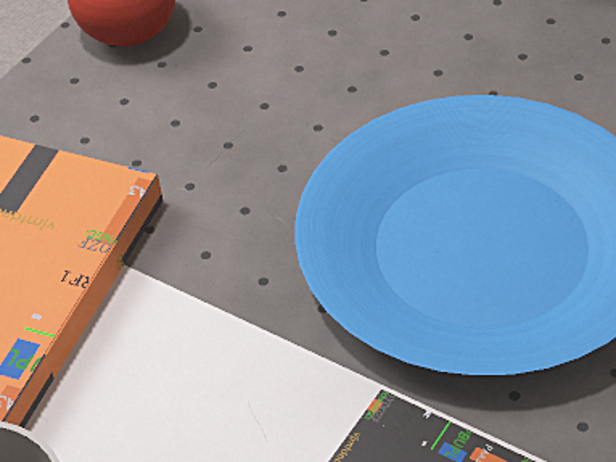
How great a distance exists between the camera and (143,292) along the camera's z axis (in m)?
0.88

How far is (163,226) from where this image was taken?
91.4 cm

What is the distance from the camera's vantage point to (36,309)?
846 millimetres

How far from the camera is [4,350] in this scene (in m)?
0.83

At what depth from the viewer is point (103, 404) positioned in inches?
32.59

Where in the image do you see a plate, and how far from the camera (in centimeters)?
(483, 235), 88.7 centimeters

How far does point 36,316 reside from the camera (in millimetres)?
843
